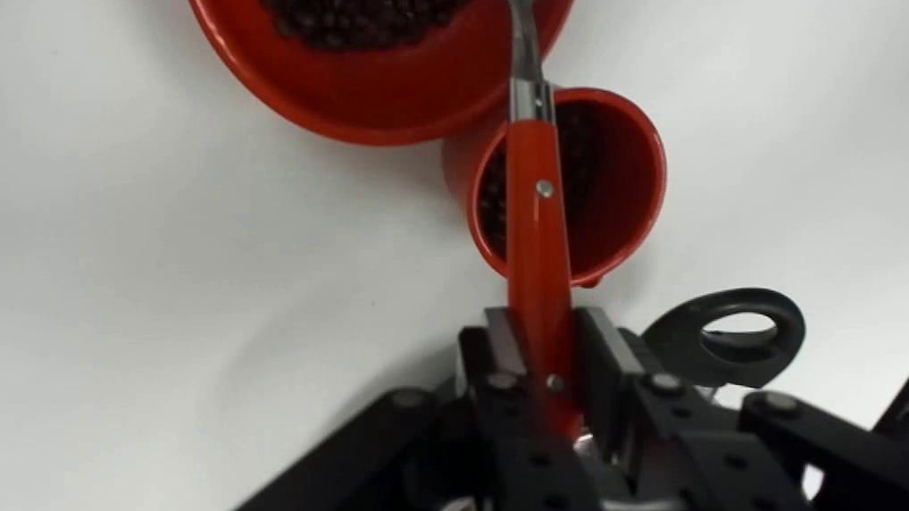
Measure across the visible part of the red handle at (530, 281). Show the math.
Physical size ~ 1.6 cm
Opposite edges: (508, 283), (569, 278)
Apparent size = sqrt((569 - 508)**2 + (283 - 278)**2) = 61 px
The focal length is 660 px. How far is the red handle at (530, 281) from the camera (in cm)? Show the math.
Distance = focal length * physical size / apparent size = 660 * 1.6 / 61 = 17.3 cm
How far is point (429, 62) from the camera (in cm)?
31.0
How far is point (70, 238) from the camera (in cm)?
32.8
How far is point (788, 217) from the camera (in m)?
0.409
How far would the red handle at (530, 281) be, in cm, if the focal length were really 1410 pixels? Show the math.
Distance = focal length * physical size / apparent size = 1410 * 1.6 / 61 = 37.0 cm
